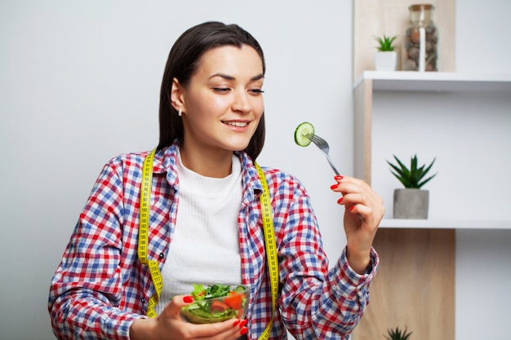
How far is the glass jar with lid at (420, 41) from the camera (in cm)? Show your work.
Edges: (422, 4), (420, 70)
Real span ≈ 24.2 cm
Apparent span = √((422 - 420)² + (70 - 4)²) = 66 px
Focal length ≈ 650 px
Depth = focal length × real span / apparent span = 650 × 24.2 / 66 = 238.3 cm
